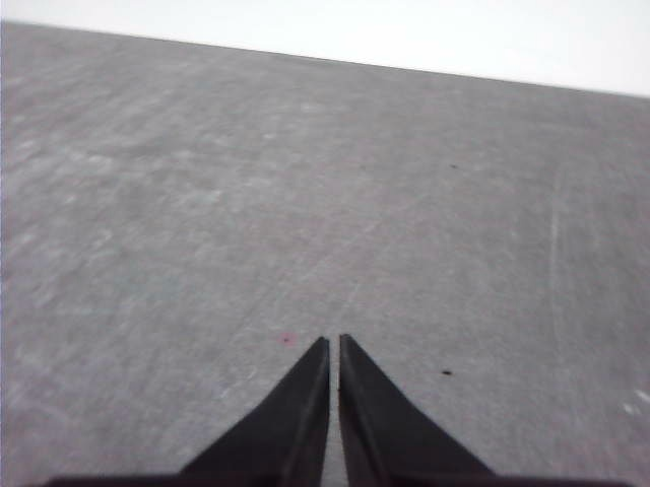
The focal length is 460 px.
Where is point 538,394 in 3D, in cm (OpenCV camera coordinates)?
(10.7, 7.9, 24.1)

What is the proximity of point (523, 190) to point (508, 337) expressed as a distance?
0.604ft

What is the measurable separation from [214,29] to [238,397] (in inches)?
24.78

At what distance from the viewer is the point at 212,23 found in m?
0.69

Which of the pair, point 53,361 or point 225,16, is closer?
point 53,361

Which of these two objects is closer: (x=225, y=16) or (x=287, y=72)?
(x=287, y=72)

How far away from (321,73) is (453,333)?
1.538 ft

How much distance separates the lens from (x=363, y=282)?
0.30m

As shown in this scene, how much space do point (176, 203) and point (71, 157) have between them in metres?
0.13

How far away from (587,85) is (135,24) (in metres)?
0.68

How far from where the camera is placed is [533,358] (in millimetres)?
260

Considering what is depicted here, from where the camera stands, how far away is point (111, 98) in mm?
524

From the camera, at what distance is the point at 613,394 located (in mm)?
243

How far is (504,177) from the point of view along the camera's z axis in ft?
1.40

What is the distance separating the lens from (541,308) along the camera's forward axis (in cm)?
29.1

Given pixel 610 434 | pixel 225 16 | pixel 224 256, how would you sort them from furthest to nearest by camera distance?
pixel 225 16 → pixel 224 256 → pixel 610 434

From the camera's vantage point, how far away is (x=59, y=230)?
0.33 meters

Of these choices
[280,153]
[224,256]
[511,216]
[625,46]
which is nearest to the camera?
[224,256]

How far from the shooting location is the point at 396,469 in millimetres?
68

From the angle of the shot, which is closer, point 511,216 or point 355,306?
point 355,306

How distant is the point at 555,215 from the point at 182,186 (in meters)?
0.31

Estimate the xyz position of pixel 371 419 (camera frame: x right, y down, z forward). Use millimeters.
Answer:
(7, 31, 82)

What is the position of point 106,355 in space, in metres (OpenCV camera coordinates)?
(-0.121, 0.060, 0.246)
